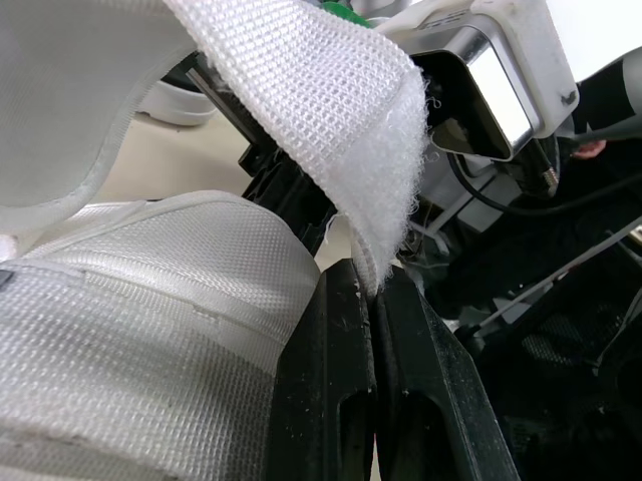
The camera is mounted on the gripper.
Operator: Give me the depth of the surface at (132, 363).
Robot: The distance between the camera and the surface at (132, 363) comes out to 6.5 cm.
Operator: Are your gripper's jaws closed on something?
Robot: Yes, they are.
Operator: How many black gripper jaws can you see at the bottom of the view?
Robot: Two.
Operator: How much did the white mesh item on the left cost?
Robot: I can't tell its price from the photo.
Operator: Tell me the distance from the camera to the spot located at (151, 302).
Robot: From the lens, the spot located at (151, 302) is about 7.5 cm away.
